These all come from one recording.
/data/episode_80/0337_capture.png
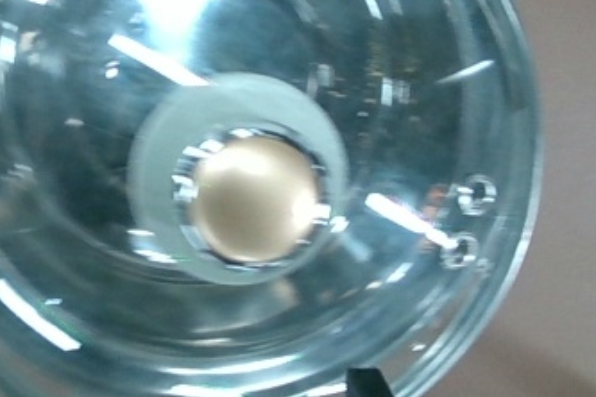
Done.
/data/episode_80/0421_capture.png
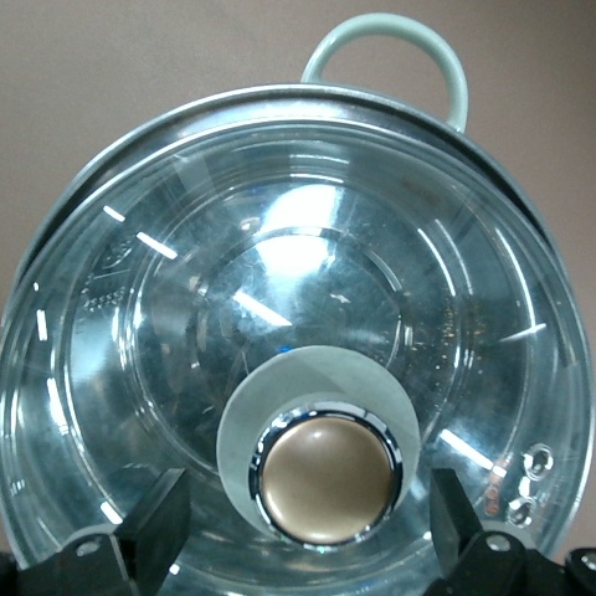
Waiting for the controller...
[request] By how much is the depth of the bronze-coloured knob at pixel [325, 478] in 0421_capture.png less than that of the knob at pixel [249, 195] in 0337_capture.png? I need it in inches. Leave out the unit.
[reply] 2.2
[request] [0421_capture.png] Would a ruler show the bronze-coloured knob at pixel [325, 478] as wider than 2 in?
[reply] No.
